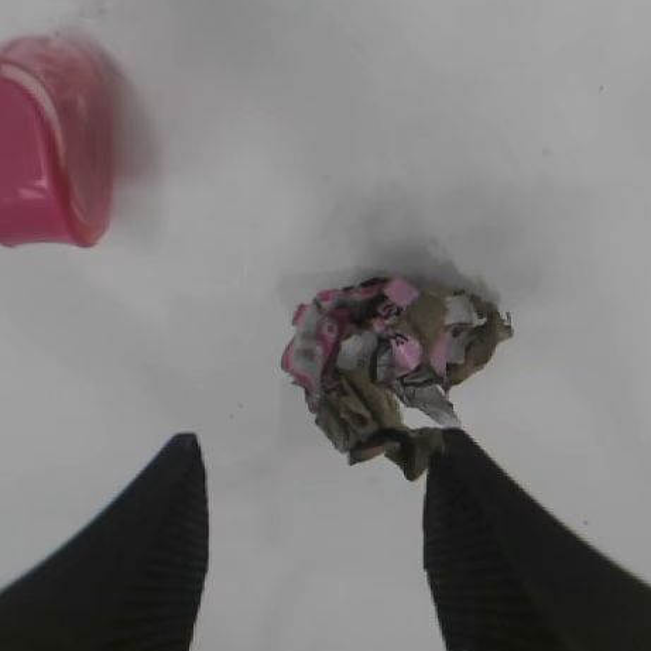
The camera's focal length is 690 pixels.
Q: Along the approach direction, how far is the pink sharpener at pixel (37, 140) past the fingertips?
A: 22mm
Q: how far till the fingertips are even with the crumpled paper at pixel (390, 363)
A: 38mm
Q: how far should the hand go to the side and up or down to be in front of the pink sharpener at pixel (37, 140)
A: 46mm to the left / 50mm up
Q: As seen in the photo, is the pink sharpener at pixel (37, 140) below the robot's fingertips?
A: no
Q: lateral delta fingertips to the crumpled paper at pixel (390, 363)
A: 19mm to the right
